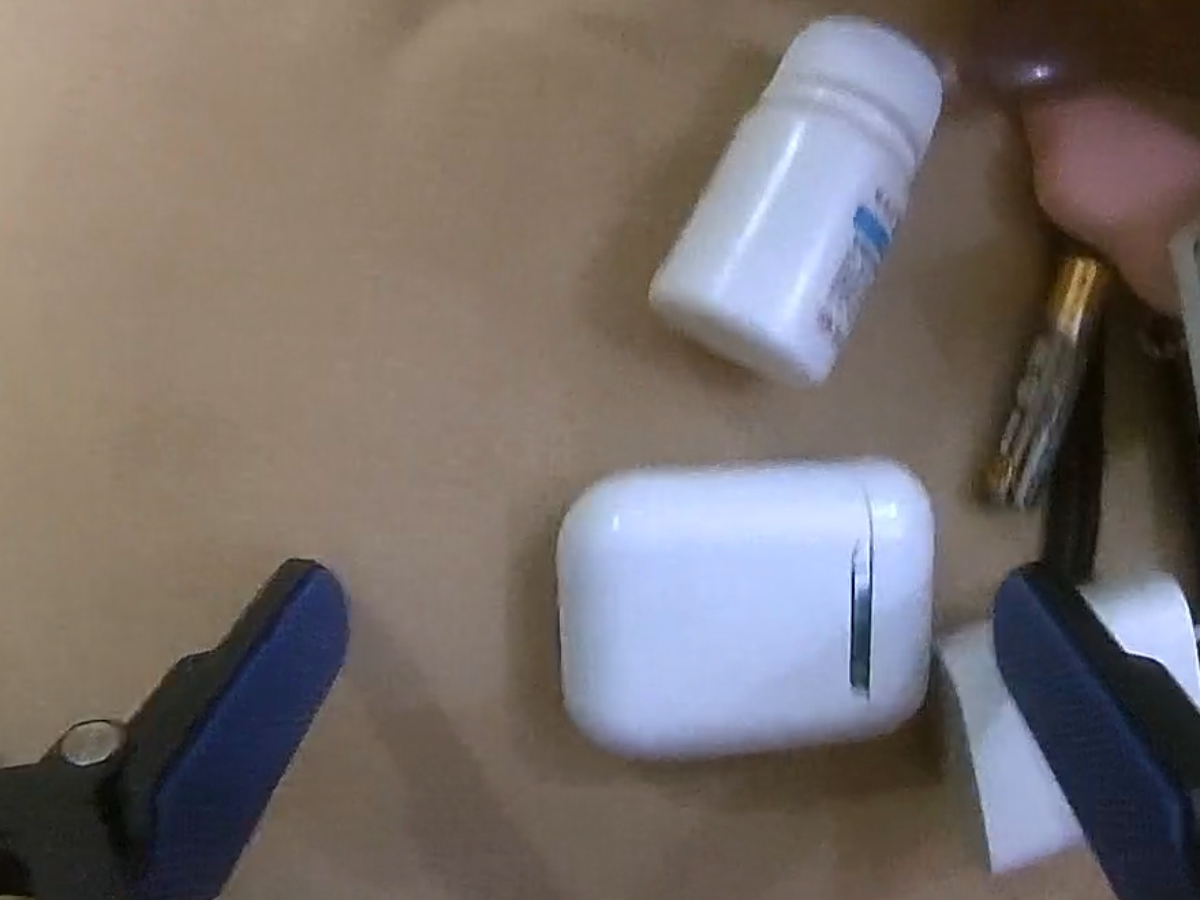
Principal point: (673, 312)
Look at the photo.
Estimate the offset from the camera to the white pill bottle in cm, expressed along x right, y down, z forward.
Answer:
[1.6, -1.7, 10.7]
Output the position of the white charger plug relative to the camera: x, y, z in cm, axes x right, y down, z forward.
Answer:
[5.1, 6.6, 10.7]
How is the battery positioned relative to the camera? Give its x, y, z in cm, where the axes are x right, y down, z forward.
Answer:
[6.2, 0.9, 12.9]
